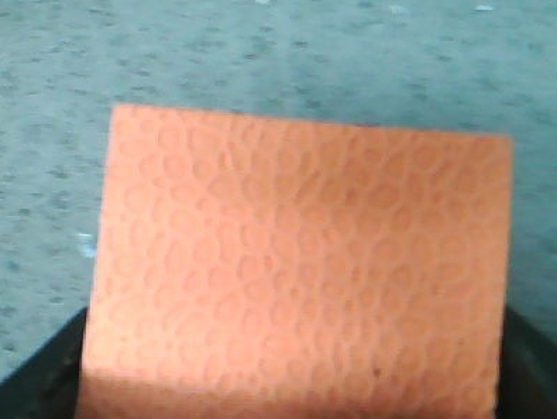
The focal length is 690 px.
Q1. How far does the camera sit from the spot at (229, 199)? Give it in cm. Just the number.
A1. 9.6

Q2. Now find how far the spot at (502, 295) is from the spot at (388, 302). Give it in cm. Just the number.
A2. 1.5

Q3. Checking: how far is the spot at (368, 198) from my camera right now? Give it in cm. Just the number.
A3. 9.4

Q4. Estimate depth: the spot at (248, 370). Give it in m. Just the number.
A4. 0.091

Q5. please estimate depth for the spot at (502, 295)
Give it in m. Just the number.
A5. 0.093

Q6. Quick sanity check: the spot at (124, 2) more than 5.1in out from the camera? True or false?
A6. True.

